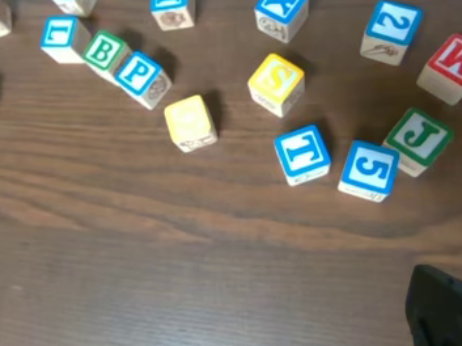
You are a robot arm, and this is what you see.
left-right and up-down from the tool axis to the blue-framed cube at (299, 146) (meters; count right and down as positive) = [0.079, 0.040]
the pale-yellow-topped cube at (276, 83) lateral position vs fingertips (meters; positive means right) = 0.067
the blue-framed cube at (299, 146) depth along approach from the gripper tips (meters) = 0.194
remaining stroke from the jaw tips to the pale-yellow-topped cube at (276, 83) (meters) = 0.228
